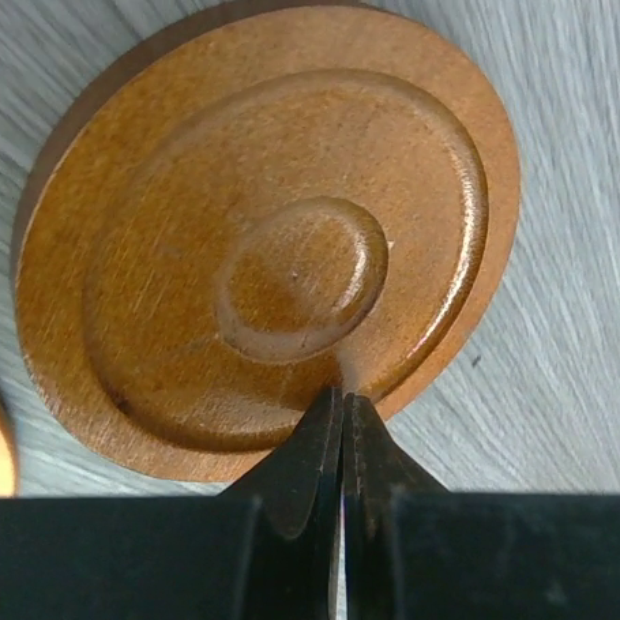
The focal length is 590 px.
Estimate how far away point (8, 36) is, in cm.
8.2
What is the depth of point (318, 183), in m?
0.110
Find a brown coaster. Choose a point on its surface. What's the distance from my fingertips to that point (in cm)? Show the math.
Where the fingertips would meet: at (337, 401), depth: about 14.9 cm
Brown coaster: at (267, 211), depth: about 10.9 cm
Ahead = object depth - fingertip depth = 10.9 - 14.9 = -4.0 cm
Right of the fingertips: about -1.2 cm
Down from the fingertips: about -4.0 cm
Distance = sqrt(ahead^2 + right^2 + down^2) = sqrt((-4.0)^2 + (-1.2)^2 + (-4.0)^2) = 5.8 cm
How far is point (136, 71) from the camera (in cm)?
8.5
